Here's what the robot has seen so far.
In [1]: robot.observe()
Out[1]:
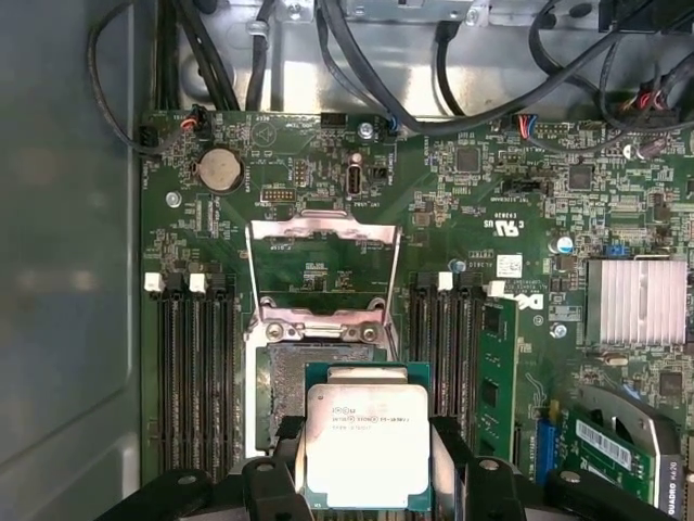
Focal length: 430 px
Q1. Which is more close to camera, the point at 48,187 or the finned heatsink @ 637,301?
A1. the point at 48,187

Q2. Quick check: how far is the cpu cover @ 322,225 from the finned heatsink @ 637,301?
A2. roughly 6 inches

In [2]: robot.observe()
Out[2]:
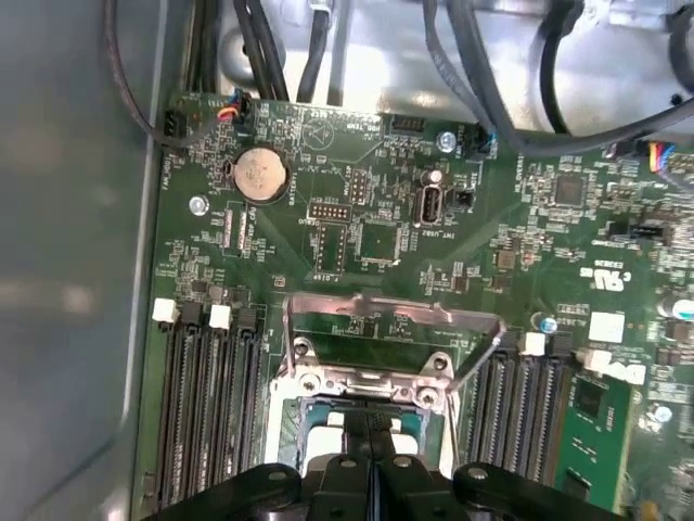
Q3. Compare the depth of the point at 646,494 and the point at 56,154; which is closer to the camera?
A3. the point at 56,154

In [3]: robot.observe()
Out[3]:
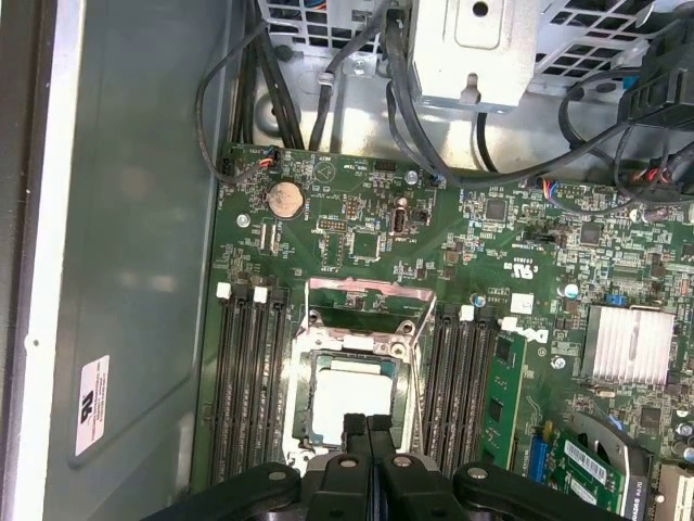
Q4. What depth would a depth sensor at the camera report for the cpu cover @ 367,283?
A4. roughly 10 inches

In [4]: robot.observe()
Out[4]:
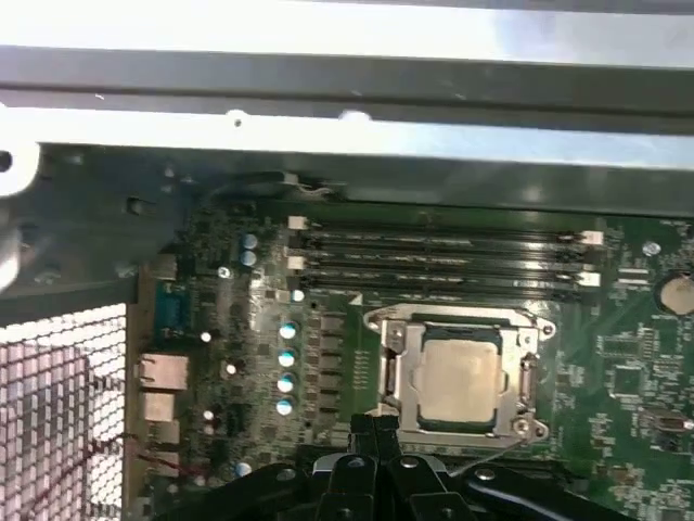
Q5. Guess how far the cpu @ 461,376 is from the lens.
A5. roughly 9 inches

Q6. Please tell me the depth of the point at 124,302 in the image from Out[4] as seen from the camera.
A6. roughly 8 inches

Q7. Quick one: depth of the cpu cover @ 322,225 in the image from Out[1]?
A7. roughly 8 inches

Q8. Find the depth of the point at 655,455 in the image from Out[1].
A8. roughly 6 inches

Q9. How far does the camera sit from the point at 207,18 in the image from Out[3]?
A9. roughly 8 inches

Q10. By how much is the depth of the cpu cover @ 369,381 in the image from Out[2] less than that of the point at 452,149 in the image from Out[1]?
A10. 2 inches

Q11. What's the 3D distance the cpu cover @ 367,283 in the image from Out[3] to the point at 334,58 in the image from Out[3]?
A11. roughly 5 inches

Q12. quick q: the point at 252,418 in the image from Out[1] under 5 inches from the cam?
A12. no

